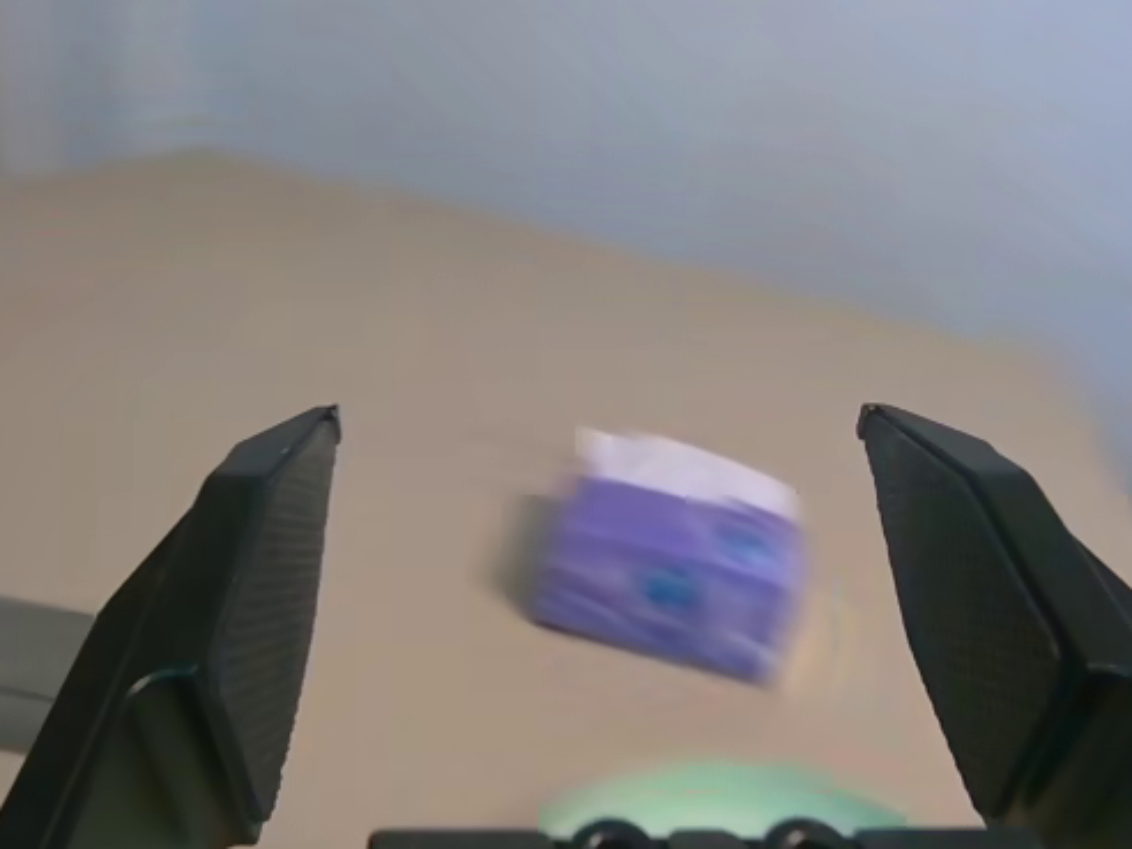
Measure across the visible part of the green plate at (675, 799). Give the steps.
Real span ≈ 13.6 cm
Edges: (562, 799), (868, 799)
Span in pixels = 868 - 562 = 306 px
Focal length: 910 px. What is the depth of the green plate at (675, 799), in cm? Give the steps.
Distance from the camera = focal length × real span / span in pixels = 910 × 13.6 / 306 = 40.4 cm
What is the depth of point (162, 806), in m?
0.080
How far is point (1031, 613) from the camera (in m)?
0.084
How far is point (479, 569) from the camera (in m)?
0.514
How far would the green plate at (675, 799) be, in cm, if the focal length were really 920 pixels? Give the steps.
Distance from the camera = focal length × real span / span in pixels = 920 × 13.6 / 306 = 40.9 cm
